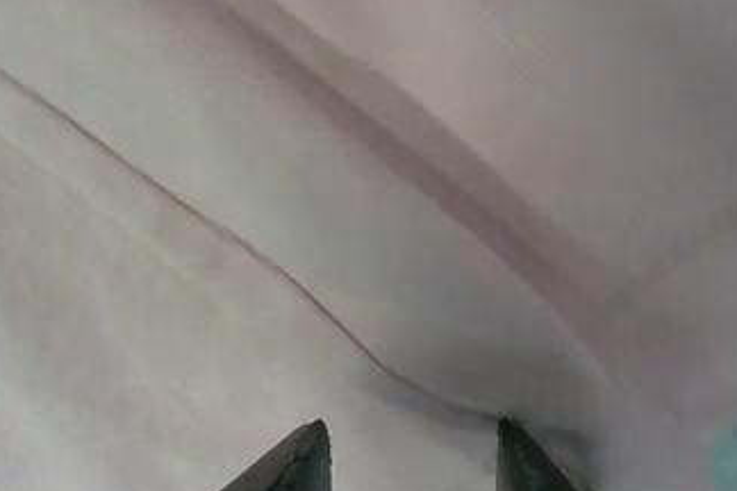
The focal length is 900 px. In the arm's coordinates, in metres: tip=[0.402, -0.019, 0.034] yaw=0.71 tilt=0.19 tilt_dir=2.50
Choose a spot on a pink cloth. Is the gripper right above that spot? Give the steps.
Pink cloth: pixel (146, 132)
Going straight down, the gripper lands at: (414, 389)
Gap right in the picture ≈ -0.035 m
Gap up in the picture ≈ 0.051 m
Picture right, in the arm's axes = (cos(yaw), sin(yaw)) = (cos(0.71), sin(0.71)) = (0.758, 0.652)
Picture up, in the arm's axes = (-sin(yaw), cos(yaw)) = (-0.652, 0.758)
Move = gap right × picture right + gap up × picture up = -0.035 × (0.758, 0.652) + 0.051 × (-0.652, 0.758) = (-0.060, 0.016) m
Target = tip + move = (0.402, -0.019) + (-0.060, 0.016) = (0.342, -0.003) m
Length of the move = √((-0.060)² + 0.016²) = 0.062 m
Lined up (within 0.02 m)? 0.062 ≥ 0.02, so no
